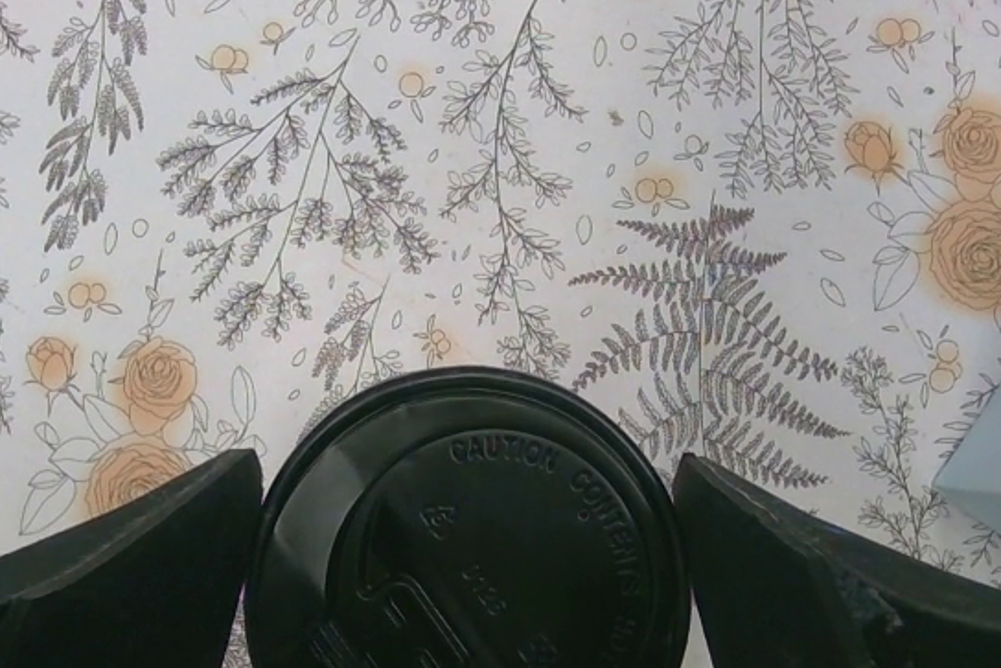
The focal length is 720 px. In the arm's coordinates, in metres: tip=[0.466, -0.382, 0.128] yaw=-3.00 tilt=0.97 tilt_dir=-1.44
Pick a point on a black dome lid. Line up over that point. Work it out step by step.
Black dome lid: pixel (466, 598)
Spot straight below the gripper: (468, 471)
Error right in the image: about 0.000 m
Error up in the image: about -0.022 m
Image right, in the arm's axes = (cos(yaw), sin(yaw)) = (cos(-3.00), sin(-3.00)) = (-0.990, -0.141)
Image up, in the arm's axes = (-sin(yaw), cos(yaw)) = (0.141, -0.990)
Move = error right * image right + error up * image up = 0.000 * (-0.990, -0.141) + (-0.022) * (0.141, -0.990) = (-0.003, 0.022) m
New position = tip + move = (0.466, -0.382) + (-0.003, 0.022) = (0.463, -0.360) m
Length of the move = sqrt((-0.003)^2 + 0.022^2) = 0.022 m
Lined up before the move (within 0.02 m)? 0.022 >= 0.02, so no
